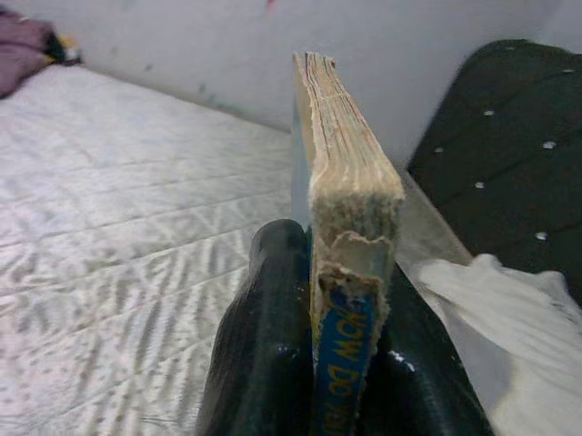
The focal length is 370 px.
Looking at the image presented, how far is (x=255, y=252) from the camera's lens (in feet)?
0.303

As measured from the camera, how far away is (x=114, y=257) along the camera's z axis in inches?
23.56

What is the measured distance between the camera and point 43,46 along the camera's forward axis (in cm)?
109.3

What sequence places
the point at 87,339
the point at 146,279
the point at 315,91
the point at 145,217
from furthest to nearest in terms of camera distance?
the point at 145,217 → the point at 146,279 → the point at 87,339 → the point at 315,91

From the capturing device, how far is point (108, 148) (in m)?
0.865

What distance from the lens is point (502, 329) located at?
1.907 feet

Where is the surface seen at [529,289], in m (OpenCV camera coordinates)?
(0.424, 0.129, 0.659)

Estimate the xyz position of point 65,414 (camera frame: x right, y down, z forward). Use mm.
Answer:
(-246, 212, 395)

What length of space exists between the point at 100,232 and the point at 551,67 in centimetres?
113.3

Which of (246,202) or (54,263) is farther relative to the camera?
(246,202)

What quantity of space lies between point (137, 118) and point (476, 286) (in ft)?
3.143

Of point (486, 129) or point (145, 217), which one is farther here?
point (486, 129)

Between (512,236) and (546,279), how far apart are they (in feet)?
0.691

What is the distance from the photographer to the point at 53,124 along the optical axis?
0.869m

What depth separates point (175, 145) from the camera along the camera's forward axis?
0.986 m

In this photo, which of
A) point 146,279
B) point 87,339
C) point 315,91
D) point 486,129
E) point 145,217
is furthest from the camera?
point 486,129

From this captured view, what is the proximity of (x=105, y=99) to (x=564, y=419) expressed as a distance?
1235 mm

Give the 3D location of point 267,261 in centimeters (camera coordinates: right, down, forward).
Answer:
(-0.5, 0.9, 7.8)

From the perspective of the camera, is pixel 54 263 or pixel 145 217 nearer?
pixel 54 263

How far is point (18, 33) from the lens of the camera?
1064mm

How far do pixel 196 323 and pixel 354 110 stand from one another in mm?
512

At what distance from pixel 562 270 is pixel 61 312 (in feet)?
3.111

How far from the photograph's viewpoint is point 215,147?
106.2cm
